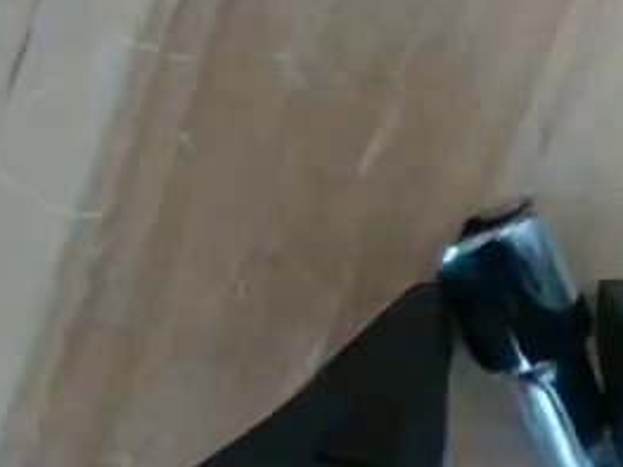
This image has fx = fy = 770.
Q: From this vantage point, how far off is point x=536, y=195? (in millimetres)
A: Roughly 101 millimeters
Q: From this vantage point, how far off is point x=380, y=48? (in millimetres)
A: Roughly 100 millimeters
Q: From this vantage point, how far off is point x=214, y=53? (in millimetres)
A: Roughly 102 millimeters
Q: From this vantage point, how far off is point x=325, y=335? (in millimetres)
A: Roughly 106 millimeters
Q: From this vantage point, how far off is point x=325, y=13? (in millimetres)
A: Roughly 100 millimeters
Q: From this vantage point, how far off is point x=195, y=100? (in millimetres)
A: Roughly 103 millimeters
